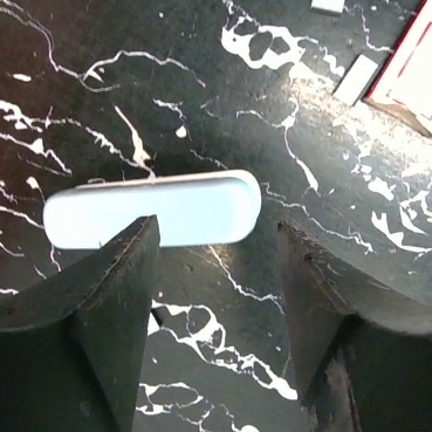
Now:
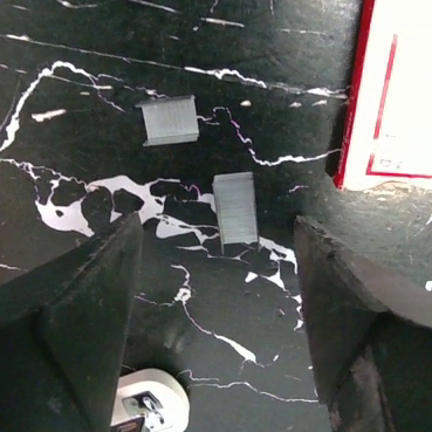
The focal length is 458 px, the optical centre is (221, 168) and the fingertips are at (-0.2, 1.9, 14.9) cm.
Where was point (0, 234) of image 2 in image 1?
[189, 42]
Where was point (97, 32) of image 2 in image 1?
out of view
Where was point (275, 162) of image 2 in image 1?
[378, 48]
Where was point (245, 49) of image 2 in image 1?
out of view
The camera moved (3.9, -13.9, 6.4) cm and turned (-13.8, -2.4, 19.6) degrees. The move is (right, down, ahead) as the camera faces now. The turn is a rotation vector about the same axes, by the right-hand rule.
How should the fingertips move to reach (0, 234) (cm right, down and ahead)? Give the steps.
Same point in image 1: (189, 42)
Lens distortion: small
Corrected for the turn = (189, 42) rotated by (13.8, 2.4, -19.6) degrees = (142, -67)
Parallax in y = -67 - 234 = -301 px
Pixels from centre = -67 - 168 = -235 px
Depth = (focal length * move down - pixels from centre * move ahead) / parallax = (458 * (-13.9) - (-235) * 6.4) / (-301) = (-6366.2 - (-1504)) / (-301) = -4862.2 / (-301) = 16.2 cm
Right of the camera = (x - centre x) * depth / focal length = (0 - 221) * 16.2 / 458 = -7.8 cm
Down from the camera = (y - centre y) * depth / focal length = (234 - 168) * 16.2 / 458 = 2.3 cm
From the fingertips = (right, down, depth) - fingertips = (-7.8, 2.3, 16.2) - (-0.2, 1.9, 14.9) = (-7.6, 0.4, 1.3) cm
Between the fingers? no
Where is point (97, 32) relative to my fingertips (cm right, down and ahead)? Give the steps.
Same point in image 1: out of view, so can't triangulate
Estimated depth ≈ 13.5 cm
Right of the camera = (x - centre x) * depth / focal length = (97 - 221) * 13.5 / 458 = -3.7 cm
Down from the camera = (y - centre y) * depth / focal length = (32 - 168) * 13.5 / 458 = -4.0 cm
From the fingertips = (right, down, depth) - fingertips = (-3.7, -4.0, 13.5) - (-0.2, 1.9, 14.9) = (-3.5, -5.9, -1.4) cm
Between the fingers? no
